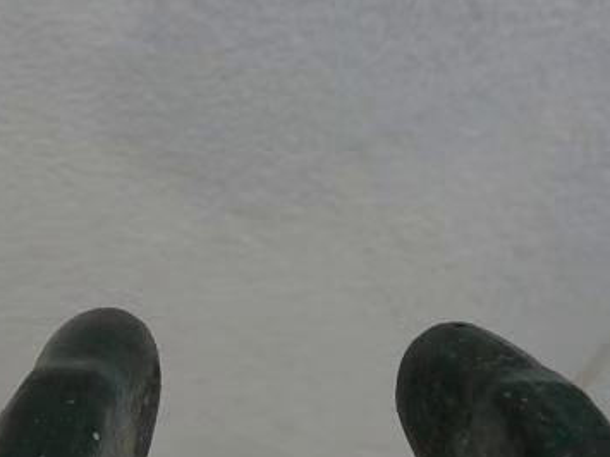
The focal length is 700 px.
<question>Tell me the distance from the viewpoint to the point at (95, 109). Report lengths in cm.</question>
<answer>24.1 cm from the camera.</answer>
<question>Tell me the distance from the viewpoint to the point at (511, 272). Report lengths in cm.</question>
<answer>28.1 cm from the camera.</answer>
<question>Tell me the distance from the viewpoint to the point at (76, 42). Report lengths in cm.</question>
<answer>22.9 cm from the camera.</answer>
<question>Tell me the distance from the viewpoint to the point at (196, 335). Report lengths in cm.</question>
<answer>29.4 cm from the camera.</answer>
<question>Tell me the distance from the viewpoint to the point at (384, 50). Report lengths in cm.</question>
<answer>23.5 cm from the camera.</answer>
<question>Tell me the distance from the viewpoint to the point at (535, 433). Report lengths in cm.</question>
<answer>7.1 cm from the camera.</answer>
